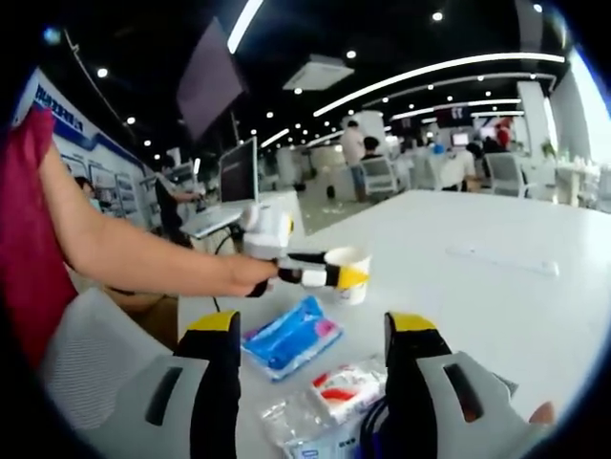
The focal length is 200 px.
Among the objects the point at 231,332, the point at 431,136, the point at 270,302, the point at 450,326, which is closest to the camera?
the point at 231,332

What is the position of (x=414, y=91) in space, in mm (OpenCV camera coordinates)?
(2607, -3325, 3724)

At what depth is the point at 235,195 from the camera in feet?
2.597

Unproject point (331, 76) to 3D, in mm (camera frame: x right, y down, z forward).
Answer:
(384, -2603, 2829)

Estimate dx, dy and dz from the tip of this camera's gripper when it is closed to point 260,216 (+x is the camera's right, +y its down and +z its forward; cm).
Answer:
(-7.8, -6.7, 13.9)

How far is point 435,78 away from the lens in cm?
310.1

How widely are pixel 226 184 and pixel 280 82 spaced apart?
3.246m

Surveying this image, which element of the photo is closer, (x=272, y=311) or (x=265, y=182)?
(x=272, y=311)

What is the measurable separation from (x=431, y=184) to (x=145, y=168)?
5793mm

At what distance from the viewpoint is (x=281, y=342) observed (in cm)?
25.7

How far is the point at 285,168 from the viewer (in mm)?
4920

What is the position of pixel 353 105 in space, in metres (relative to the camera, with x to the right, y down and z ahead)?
(1.127, -3.065, 4.471)

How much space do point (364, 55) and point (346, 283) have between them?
3.699 metres

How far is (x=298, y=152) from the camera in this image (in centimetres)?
483.2

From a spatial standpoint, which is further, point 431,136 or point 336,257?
point 431,136

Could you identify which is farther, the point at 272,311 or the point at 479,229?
the point at 479,229

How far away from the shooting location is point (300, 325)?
0.916 feet

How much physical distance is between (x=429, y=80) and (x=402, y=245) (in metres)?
5.103

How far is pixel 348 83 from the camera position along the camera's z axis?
3.469 meters

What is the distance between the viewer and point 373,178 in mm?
2687

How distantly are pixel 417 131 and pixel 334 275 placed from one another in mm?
3493

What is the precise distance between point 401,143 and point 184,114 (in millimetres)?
3389

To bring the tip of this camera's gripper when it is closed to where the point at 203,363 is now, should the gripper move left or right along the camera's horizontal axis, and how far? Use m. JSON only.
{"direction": "left", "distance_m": 0.052}

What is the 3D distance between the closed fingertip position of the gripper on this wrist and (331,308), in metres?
0.224

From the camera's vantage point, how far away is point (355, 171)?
3.381m

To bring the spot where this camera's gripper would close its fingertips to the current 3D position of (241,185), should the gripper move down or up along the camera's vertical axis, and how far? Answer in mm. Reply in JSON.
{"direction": "up", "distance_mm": 212}

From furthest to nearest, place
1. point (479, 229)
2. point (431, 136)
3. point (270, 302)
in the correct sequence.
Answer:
point (431, 136)
point (479, 229)
point (270, 302)
